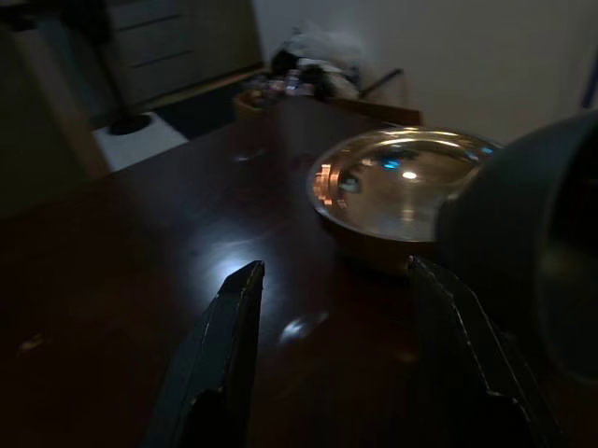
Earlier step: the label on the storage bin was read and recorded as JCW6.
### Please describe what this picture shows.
In a dimly lit room, two dark gripper fingers extend over a dark, glossy tabletop toward a shiny metal bowl and a blurred grey object, with assorted items in the background.

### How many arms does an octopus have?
Eight arms

### Relative to the camera, is the shiny steel bowl at pixel x=398, y=182 farther off than the spot at x=219, y=181?
No

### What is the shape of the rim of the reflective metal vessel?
Round

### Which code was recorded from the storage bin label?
JCW6

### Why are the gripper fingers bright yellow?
They are not yellow; they are black.

